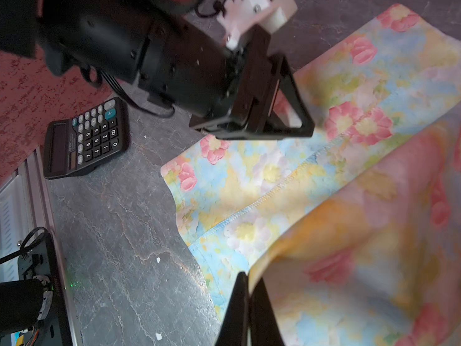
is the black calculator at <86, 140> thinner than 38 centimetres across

yep

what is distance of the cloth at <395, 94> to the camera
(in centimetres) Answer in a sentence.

In this image, the depth of the cloth at <395, 94> is roughly 22.2 centimetres.

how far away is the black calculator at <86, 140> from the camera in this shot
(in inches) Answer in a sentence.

The camera is separated from the black calculator at <86, 140> by 14.9 inches.

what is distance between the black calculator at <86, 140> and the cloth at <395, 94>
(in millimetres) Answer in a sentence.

The segment joining the black calculator at <86, 140> and the cloth at <395, 94> has a length of 474 millimetres.

